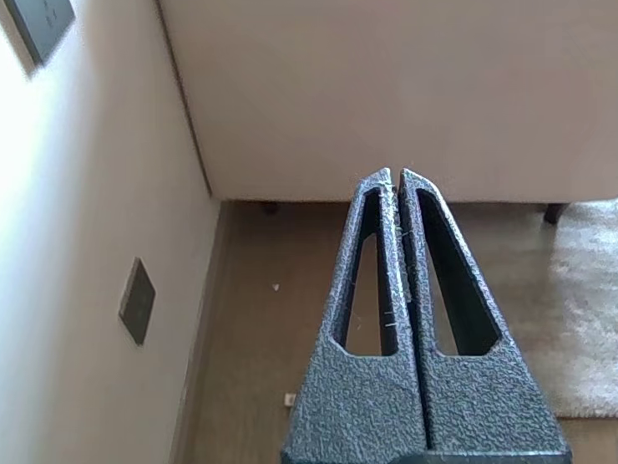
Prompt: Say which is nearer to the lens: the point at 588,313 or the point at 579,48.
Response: the point at 579,48

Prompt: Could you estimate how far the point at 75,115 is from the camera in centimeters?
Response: 54.6 cm

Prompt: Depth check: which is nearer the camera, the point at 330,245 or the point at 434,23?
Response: the point at 434,23

